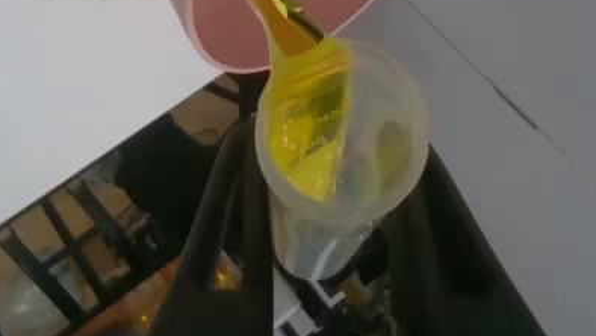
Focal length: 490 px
Which of the point at (183,314) and the point at (97,315) is at the greater distance from the camera?
=> the point at (97,315)
How far off is the point at (152,17) from whoever took this picture?
=> 28.2 cm
how far away is the point at (450,226) from the camera in this shot
=> 9.1 cm
Guess how far the point at (551,97) is from the lens.
=> 35.9 cm
